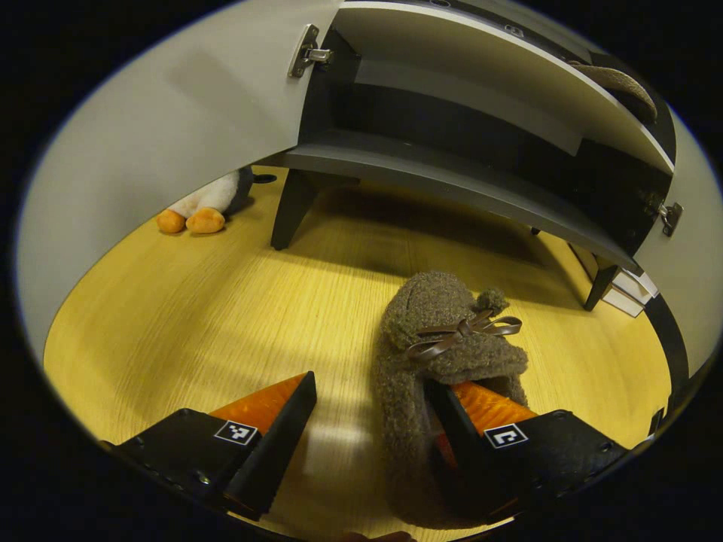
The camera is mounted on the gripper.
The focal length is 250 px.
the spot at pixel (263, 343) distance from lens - 0.165 m
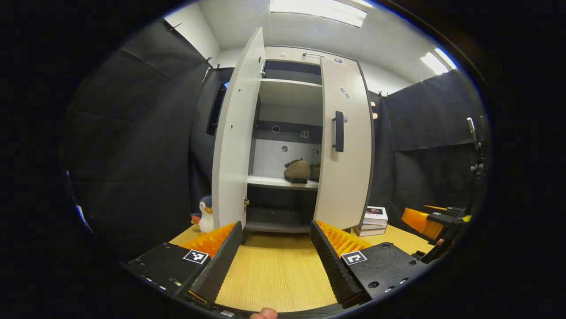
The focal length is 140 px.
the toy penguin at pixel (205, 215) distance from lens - 0.512 m
